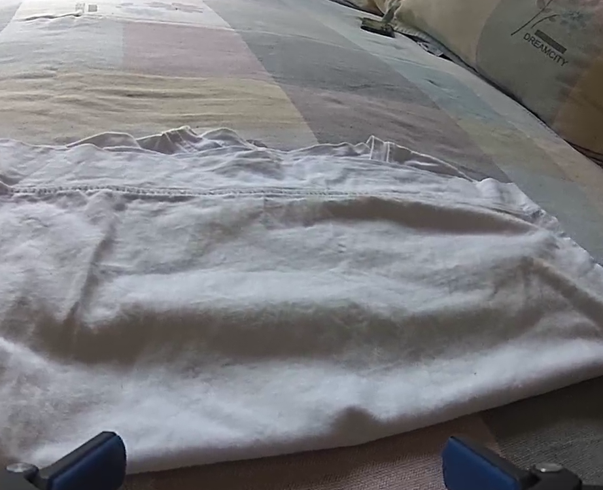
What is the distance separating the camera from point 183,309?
0.240m

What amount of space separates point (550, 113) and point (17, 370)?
0.952 metres

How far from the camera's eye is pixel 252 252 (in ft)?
0.933

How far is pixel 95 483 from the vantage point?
0.109m

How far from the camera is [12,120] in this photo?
0.348 meters

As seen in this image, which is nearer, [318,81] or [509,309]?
[509,309]

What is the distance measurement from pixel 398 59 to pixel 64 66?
24.05 inches

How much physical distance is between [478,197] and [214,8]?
0.667m

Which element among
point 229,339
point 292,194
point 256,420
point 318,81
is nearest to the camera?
point 256,420

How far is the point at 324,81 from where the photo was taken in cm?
60.3

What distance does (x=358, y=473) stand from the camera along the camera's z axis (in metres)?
0.193

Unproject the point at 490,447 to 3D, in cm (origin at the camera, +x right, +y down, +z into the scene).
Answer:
(9.9, 10.1, 22.2)

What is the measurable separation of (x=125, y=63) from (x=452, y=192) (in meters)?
0.373

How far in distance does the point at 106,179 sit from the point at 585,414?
0.349 metres

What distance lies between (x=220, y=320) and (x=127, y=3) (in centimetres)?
76.7

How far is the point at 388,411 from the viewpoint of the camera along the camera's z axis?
224mm

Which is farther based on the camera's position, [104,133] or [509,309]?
[104,133]

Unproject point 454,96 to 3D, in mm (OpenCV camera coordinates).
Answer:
(254, -254, 765)

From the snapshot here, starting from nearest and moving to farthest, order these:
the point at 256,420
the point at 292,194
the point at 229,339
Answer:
the point at 256,420, the point at 229,339, the point at 292,194

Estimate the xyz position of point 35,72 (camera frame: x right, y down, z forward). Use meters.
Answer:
(-0.273, -0.193, 0.437)

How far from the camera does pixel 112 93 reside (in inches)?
16.97

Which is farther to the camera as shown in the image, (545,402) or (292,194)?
(292,194)

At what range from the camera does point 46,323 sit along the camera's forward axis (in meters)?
0.207
